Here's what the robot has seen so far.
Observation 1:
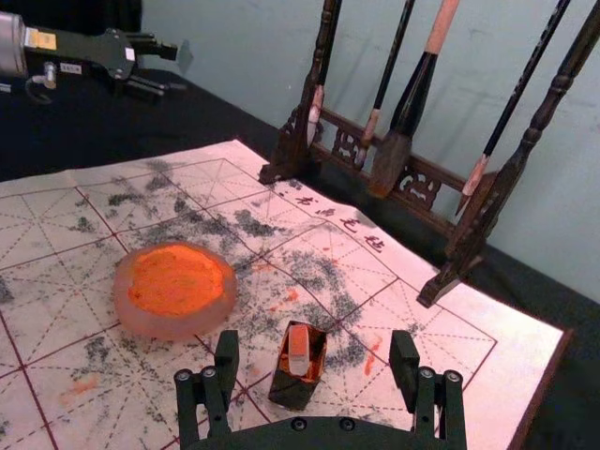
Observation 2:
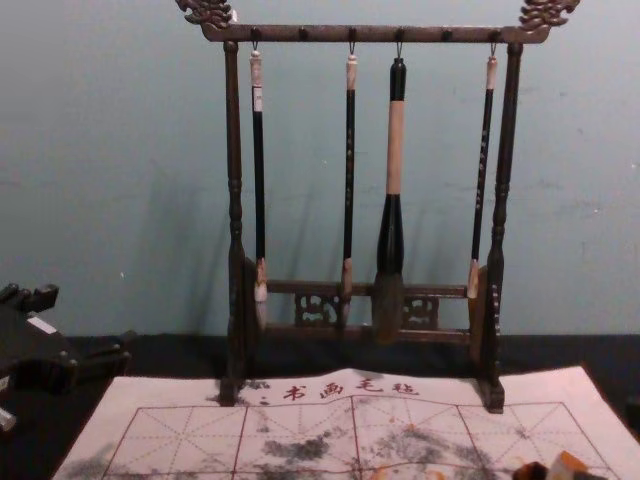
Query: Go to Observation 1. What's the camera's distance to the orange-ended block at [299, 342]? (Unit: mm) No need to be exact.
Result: 194 mm
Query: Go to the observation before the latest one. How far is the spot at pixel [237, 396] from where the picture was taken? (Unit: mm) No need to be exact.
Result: 236 mm
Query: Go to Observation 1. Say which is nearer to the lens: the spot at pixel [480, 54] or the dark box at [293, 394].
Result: The dark box at [293, 394]
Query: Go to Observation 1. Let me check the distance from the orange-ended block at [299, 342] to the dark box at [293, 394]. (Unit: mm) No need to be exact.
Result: 50 mm
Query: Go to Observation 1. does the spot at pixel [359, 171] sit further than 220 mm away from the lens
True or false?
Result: True
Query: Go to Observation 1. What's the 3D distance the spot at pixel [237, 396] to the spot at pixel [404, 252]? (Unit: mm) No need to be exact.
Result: 241 mm
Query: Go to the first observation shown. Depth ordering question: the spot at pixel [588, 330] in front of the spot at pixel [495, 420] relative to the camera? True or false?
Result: False
